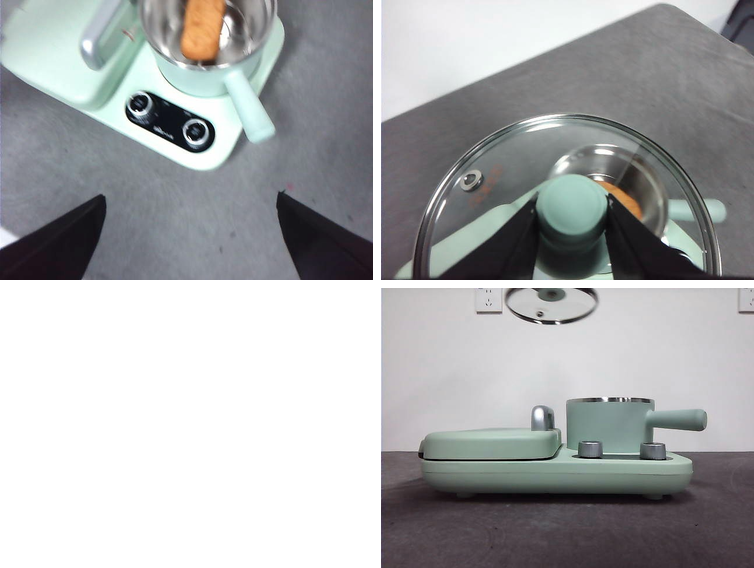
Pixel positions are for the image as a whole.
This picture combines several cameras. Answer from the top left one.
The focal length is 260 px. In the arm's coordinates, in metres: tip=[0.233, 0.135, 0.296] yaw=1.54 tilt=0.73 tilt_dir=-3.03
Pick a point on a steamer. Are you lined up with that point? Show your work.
Steamer: at (201, 80)
Going straight down, the gripper lands at: (213, 225)
Gap right in the image ≈ -0.008 m
Gap up in the image ≈ 0.159 m
Image right, in the arm's axes = (cos(yaw), sin(yaw)) = (cos(1.54), sin(1.54)) = (0.031, 1.000)
Image up, in the arm's axes = (-sin(yaw), cos(yaw)) = (-1.000, 0.031)
Move = gap right * image right + gap up * image up = -0.008 * (0.031, 1.000) + 0.159 * (-1.000, 0.031) = (-0.159, -0.003) m
Target = tip + move = (0.233, 0.135) + (-0.159, -0.003) = (0.074, 0.132) m
Distance to move = sqrt((-0.159)^2 + (-0.003)^2) = 0.159 m
Lined up (within 0.02 m)? 0.159 >= 0.02, so no
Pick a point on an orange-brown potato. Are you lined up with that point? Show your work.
Orange-brown potato: at (203, 27)
Going straight down, the gripper lands at: (213, 225)
Gap right in the image ≈ -0.003 m
Gap up in the image ≈ 0.207 m
Image right, in the arm's axes = (cos(yaw), sin(yaw)) = (cos(1.54), sin(1.54)) = (0.031, 1.000)
Image up, in the arm's axes = (-sin(yaw), cos(yaw)) = (-1.000, 0.031)
Move = gap right * image right + gap up * image up = -0.003 * (0.031, 1.000) + 0.207 * (-1.000, 0.031) = (-0.207, 0.003) m
Target = tip + move = (0.233, 0.135) + (-0.207, 0.003) = (0.026, 0.138) m
Distance to move = sqrt((-0.207)^2 + 0.003^2) = 0.207 m
Lined up (within 0.02 m)? 0.207 >= 0.02, so no
